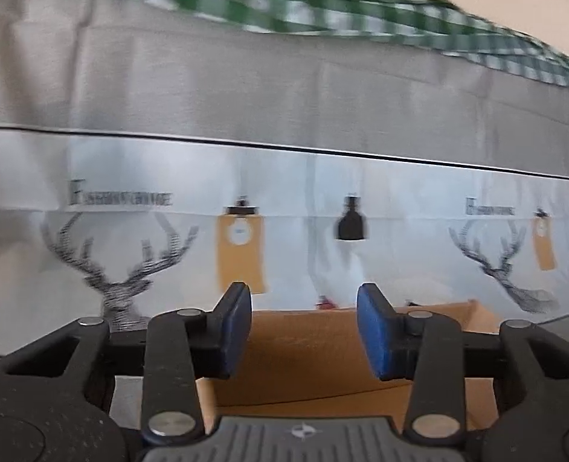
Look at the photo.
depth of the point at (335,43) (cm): 57.8
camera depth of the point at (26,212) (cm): 44.8
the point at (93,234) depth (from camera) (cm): 50.3
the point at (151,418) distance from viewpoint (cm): 6.5
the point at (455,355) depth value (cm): 8.3
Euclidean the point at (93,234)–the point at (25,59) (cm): 22.0
